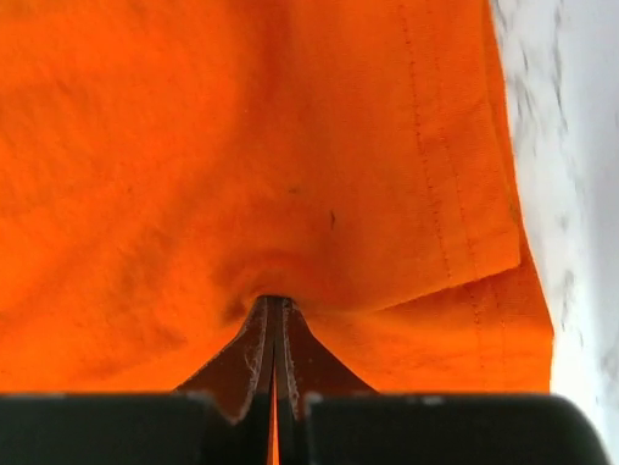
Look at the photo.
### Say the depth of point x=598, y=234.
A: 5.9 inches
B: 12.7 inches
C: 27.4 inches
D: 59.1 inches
A

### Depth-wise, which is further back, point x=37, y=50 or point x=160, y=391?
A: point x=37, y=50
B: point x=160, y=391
B

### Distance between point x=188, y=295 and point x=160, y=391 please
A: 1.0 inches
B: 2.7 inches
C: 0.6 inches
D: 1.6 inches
D

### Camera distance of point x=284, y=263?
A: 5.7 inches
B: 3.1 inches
A

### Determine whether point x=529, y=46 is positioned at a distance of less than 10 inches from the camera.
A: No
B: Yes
B

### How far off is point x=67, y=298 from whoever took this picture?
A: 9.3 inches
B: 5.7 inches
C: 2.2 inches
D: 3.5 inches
B

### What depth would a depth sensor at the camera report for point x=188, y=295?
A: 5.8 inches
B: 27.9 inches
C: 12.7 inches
A

